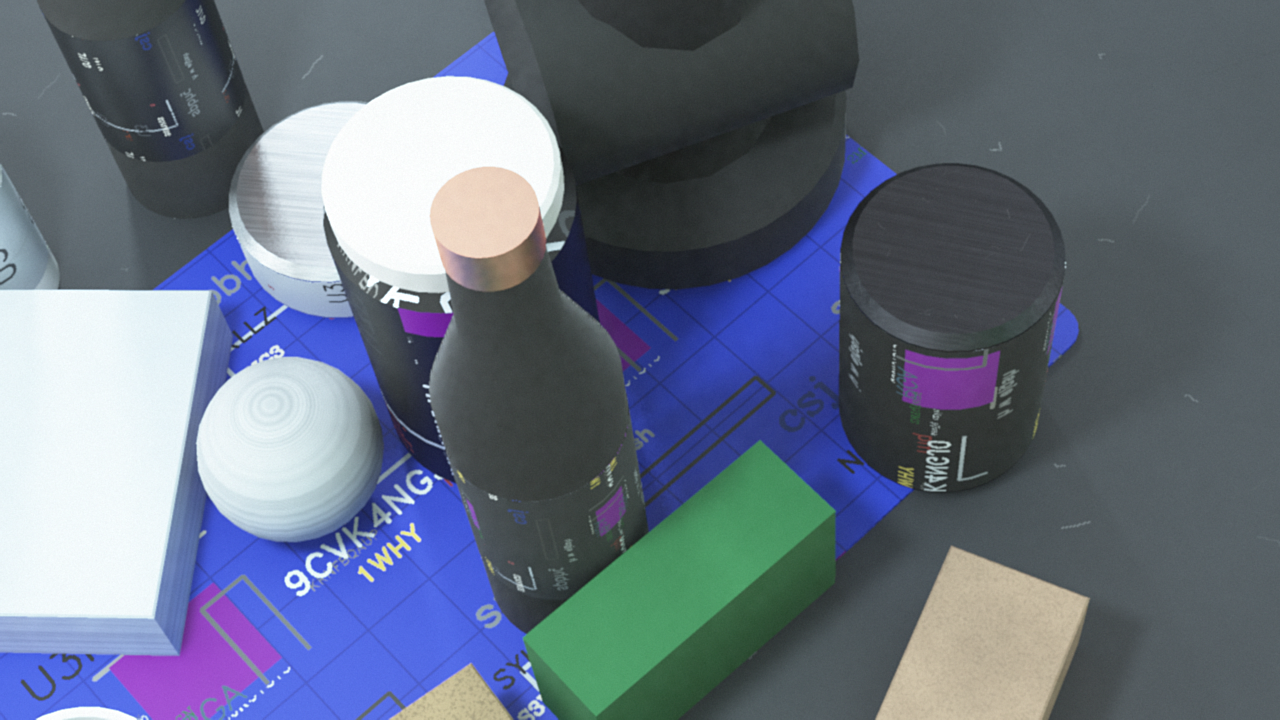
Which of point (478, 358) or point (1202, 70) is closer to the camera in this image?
point (478, 358)

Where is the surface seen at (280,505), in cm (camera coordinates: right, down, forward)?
(-12.5, 5.1, 74.7)

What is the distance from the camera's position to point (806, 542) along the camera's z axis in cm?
72.0

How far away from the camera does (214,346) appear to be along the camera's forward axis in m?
0.815

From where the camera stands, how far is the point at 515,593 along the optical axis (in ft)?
2.416

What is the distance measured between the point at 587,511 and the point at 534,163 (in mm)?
112

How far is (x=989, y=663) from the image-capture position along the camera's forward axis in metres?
0.708

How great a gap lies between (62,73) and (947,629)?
0.455 meters

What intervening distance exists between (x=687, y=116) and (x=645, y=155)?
2.6 cm

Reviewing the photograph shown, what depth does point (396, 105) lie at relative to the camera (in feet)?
2.305

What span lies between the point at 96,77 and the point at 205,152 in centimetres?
6.0

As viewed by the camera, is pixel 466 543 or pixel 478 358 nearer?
pixel 478 358

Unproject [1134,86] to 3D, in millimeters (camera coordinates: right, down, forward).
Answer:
(201, -111, 871)

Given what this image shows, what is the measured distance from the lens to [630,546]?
28.62 inches

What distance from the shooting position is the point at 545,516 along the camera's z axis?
67.5cm

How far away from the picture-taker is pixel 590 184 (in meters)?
0.822

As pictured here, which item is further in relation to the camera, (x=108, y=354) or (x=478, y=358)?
(x=108, y=354)
